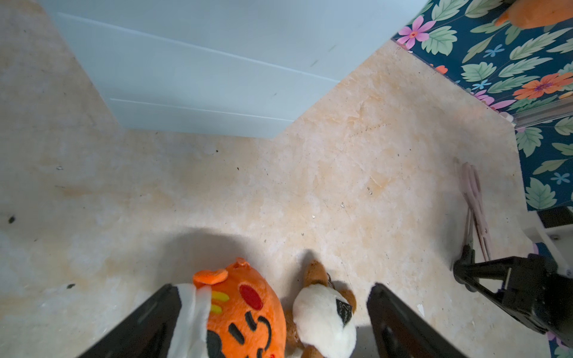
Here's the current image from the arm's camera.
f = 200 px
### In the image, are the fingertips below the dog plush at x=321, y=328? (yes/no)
No.

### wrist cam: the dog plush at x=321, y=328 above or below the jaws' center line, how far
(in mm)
Down by 97 millimetres.

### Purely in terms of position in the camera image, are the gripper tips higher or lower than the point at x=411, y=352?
Higher.

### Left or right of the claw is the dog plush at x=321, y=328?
Right.

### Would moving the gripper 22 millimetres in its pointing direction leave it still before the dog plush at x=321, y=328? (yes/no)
Yes.

